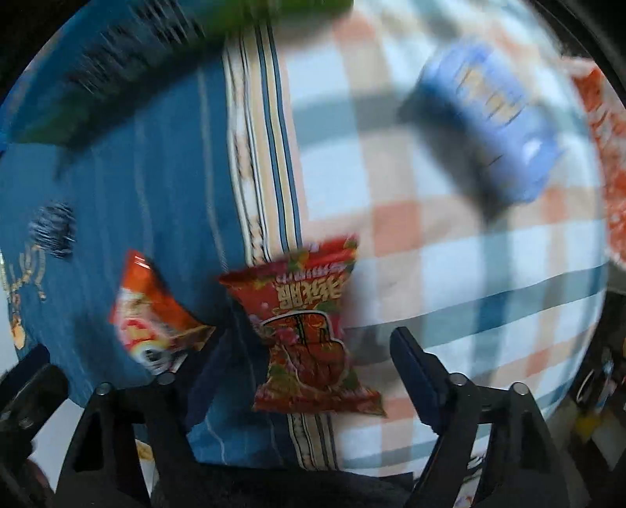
**Question:** Please report the distance between the lens and the spot at x=471, y=392. Use a full sentence.
**Answer:** From the lens, the spot at x=471, y=392 is about 0.059 metres away.

**Question:** Compute the depth of the spot at x=428, y=382 in camera coordinates. Use a full sentence.
**Answer:** In camera coordinates, the spot at x=428, y=382 has a depth of 0.069 metres.

**Question:** Along the viewing direction, how far away is the spot at x=421, y=365? Use a full sentence.
**Answer:** Looking through the camera, the spot at x=421, y=365 is about 0.078 metres away.

**Question:** What is the depth value of the spot at x=431, y=383? Use a full sentence.
**Answer:** The distance between the camera and the spot at x=431, y=383 comes out to 0.068 metres.

